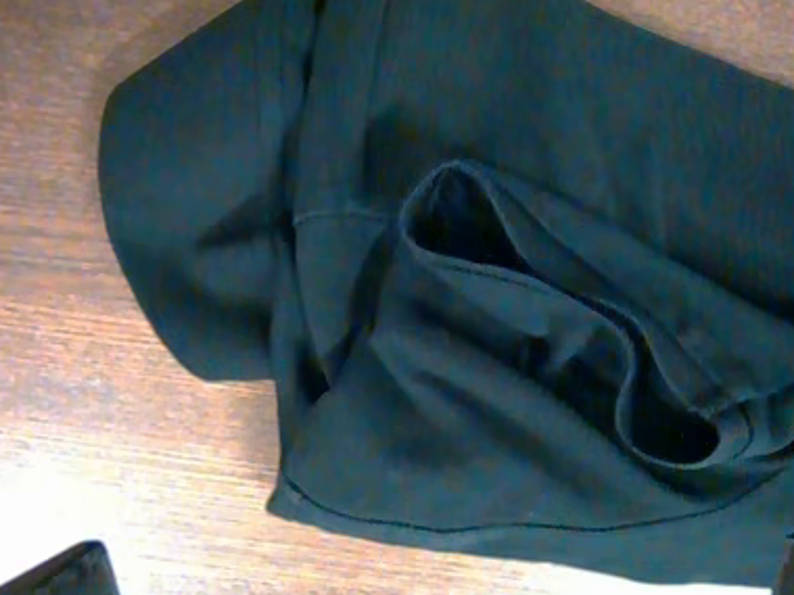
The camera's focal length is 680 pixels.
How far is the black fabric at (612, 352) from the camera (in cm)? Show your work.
True size ≈ 19.7 cm
Edges: (581, 566), (659, 37)
Size in the image = √((659 - 581)² + (566 - 37)²) = 535 px
Distance from the camera = focal length × true size / size in the image = 680 × 19.7 / 535 = 25.0 cm
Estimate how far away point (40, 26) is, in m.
0.248
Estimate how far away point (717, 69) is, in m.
0.250
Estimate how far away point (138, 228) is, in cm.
23.8
